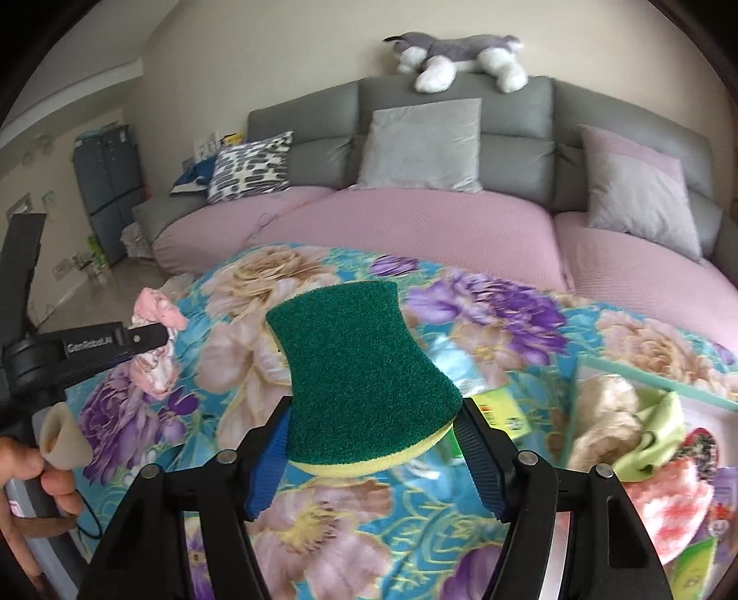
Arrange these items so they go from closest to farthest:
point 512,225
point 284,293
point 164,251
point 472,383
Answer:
point 472,383 < point 284,293 < point 512,225 < point 164,251

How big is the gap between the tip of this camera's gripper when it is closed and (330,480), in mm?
106

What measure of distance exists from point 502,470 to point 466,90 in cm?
111.1

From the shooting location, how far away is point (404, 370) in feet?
0.382

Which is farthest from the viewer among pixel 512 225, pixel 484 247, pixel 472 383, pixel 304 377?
pixel 512 225

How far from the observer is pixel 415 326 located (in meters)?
0.312

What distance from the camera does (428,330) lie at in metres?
0.306

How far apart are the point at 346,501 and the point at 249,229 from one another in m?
0.789

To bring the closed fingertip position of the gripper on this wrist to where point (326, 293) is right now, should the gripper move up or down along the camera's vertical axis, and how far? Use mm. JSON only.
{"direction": "up", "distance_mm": 53}

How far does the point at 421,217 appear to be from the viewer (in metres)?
0.572

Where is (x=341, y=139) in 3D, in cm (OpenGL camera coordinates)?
(-14.1, 80.2, -102.4)

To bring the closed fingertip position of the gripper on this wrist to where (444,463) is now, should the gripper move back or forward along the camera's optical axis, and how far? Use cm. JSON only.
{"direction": "forward", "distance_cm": 6.2}

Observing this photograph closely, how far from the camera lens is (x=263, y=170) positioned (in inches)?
39.98

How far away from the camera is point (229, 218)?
33.54 inches

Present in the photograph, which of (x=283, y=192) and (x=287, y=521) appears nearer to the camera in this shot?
(x=287, y=521)

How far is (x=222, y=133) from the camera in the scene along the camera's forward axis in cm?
151.7

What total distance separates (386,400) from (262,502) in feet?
0.193

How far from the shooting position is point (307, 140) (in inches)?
42.83

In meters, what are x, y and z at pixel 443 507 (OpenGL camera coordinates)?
(0.049, -0.127, -0.166)

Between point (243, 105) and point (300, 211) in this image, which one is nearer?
point (300, 211)

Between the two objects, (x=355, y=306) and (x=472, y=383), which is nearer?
(x=355, y=306)

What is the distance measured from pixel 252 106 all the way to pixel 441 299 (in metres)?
1.896

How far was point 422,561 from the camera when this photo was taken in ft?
0.451

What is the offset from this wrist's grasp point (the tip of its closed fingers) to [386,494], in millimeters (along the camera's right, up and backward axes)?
(8, -84, -49)

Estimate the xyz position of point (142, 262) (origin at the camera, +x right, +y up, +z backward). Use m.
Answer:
(-2.422, 0.666, -2.182)

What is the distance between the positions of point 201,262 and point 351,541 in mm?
955

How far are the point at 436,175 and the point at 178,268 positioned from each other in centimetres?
101.4
